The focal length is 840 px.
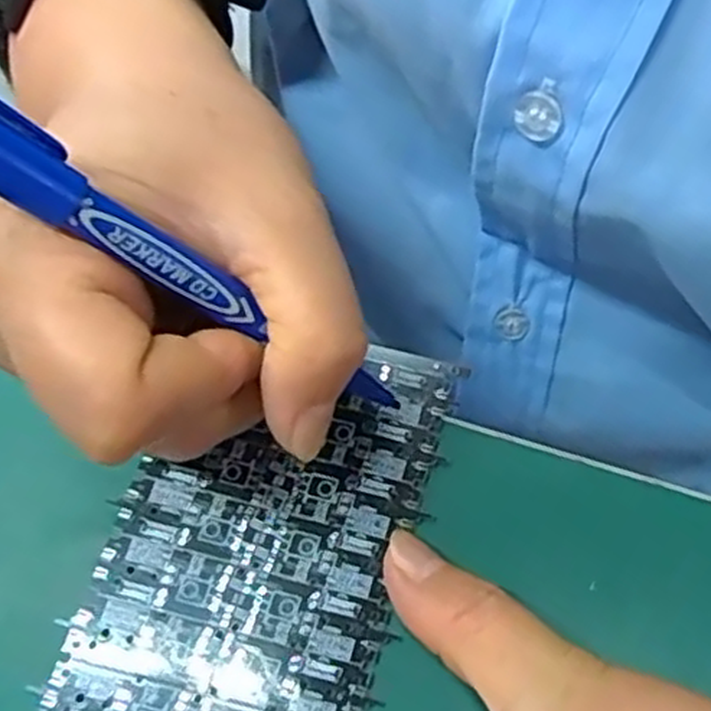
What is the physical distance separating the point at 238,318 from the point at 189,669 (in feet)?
0.29

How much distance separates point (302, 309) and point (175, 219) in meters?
0.03

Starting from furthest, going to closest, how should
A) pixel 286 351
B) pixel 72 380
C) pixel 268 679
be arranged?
pixel 268 679 > pixel 286 351 > pixel 72 380

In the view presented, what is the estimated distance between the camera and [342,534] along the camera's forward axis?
8.62 inches

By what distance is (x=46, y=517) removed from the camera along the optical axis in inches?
9.15

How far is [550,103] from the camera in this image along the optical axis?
0.19 metres

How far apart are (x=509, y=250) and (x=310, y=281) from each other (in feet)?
0.32

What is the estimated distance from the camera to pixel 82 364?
0.16m

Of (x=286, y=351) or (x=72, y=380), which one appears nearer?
(x=72, y=380)

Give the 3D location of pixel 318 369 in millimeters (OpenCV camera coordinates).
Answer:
(-7, 3, 183)

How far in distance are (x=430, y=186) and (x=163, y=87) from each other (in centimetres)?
9.1

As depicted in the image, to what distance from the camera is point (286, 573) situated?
0.22 meters

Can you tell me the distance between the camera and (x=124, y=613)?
0.711 ft

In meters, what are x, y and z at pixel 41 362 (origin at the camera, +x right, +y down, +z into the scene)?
(-0.056, 0.002, 0.164)

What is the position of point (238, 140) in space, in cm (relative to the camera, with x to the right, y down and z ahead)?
(-2.4, -4.6, 19.1)

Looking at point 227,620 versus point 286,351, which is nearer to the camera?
point 286,351

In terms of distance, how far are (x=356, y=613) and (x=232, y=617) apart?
31 mm

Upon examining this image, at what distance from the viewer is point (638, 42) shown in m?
0.17

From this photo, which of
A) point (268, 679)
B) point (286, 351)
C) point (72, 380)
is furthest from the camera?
point (268, 679)

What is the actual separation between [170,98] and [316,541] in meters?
0.11

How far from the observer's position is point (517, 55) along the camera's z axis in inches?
7.30

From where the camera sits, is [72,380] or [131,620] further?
[131,620]

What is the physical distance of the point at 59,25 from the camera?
9.02 inches
